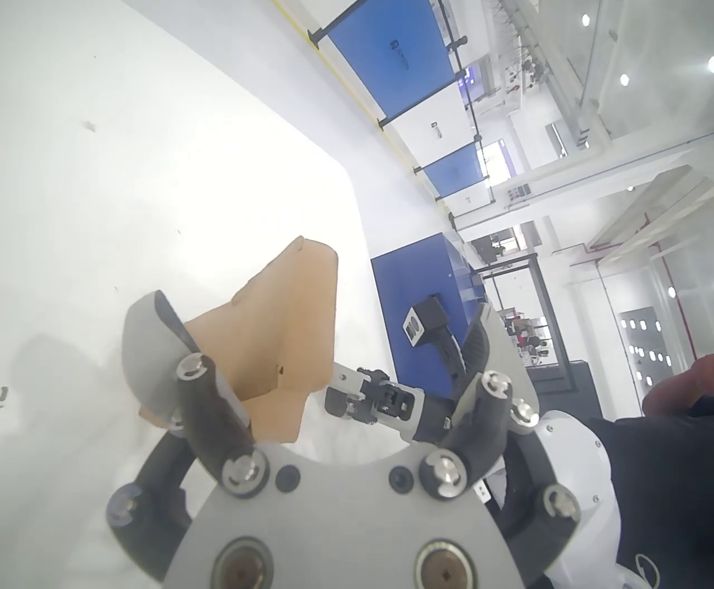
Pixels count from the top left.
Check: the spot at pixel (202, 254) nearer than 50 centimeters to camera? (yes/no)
yes
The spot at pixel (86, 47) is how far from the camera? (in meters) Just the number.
0.208
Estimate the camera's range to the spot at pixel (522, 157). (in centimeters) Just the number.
567.8
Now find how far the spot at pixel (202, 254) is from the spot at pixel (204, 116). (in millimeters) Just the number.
180
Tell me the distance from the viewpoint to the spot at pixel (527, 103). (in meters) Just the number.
5.567
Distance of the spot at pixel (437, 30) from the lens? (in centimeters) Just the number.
251.0
